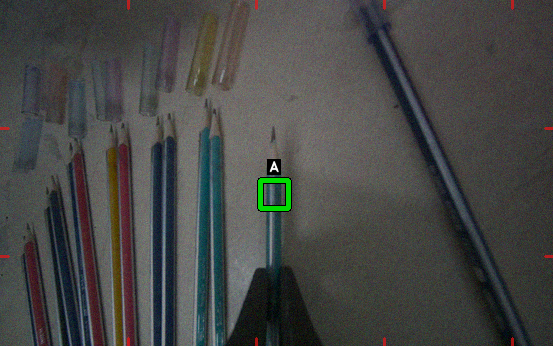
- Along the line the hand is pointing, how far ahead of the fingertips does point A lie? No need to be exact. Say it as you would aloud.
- Two centimetres
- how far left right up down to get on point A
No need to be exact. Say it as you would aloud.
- Left: zero centimetres, up: three centimetres
